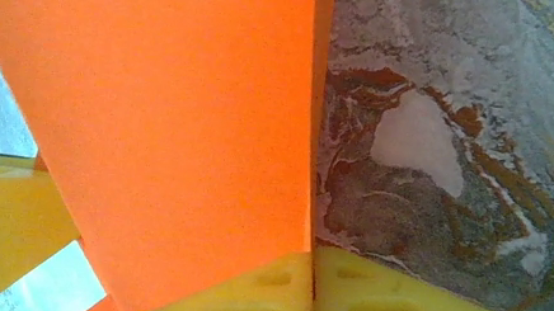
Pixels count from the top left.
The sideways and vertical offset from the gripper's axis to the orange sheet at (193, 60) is 3 centimeters to the left and 3 centimeters up.
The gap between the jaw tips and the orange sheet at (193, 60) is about 5 centimeters.
